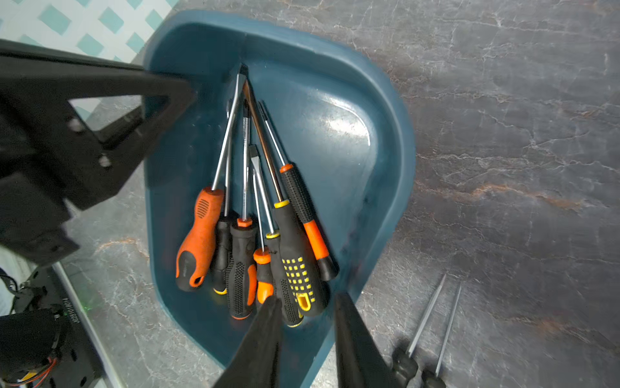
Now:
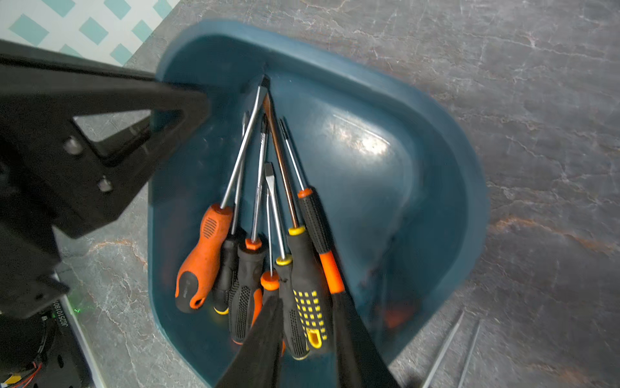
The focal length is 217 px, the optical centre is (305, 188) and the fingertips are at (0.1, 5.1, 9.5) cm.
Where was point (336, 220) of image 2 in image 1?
[317, 193]
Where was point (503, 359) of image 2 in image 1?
[484, 316]
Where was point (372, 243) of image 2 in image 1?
[349, 208]
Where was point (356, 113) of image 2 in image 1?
[325, 90]
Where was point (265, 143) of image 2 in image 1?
[248, 127]
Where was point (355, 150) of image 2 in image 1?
[327, 124]
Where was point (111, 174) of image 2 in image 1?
[109, 153]
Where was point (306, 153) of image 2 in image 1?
[286, 133]
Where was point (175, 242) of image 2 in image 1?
[173, 225]
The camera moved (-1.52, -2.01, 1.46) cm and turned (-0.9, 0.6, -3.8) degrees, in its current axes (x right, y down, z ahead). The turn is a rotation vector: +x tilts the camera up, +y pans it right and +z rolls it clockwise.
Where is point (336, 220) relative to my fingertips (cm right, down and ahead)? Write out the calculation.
Same point in image 1: (317, 193)
Lens distortion: small, but non-square pixels can throw off triangulation
Depth by eye: about 16.7 cm
Right of the camera: about 2.4 cm
Down from the camera: about 2.3 cm
Offset = (right, down, depth) - fingertips = (2.4, 2.3, 16.7) - (0.1, 5.1, 9.5) = (2.3, -2.8, 7.2) cm
Between the fingers? no
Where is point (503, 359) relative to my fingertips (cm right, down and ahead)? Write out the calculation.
Same point in image 1: (484, 316)
Lens distortion: small
Without the rotation = (484, 316) rotated by (0.9, -0.6, 3.8) degrees = (470, 322)
Disparity in y = 322 - 359 = -37 px
Pixels from centre = 322 - 188 = 134 px
Depth = (focal length * move down - pixels from centre * move ahead) / disparity = (217 * (-2.01) - 134 * 1.46) / (-37) = (-436.17 - 195.64) / (-37) = -631.81 / (-37) = 17.1 cm
Right of the camera: about 15.6 cm
Down from the camera: about 12.6 cm
Offset = (right, down, depth) - fingertips = (15.6, 12.6, 17.1) - (0.1, 5.1, 9.5) = (15.5, 7.5, 7.6) cm
Between the fingers? no
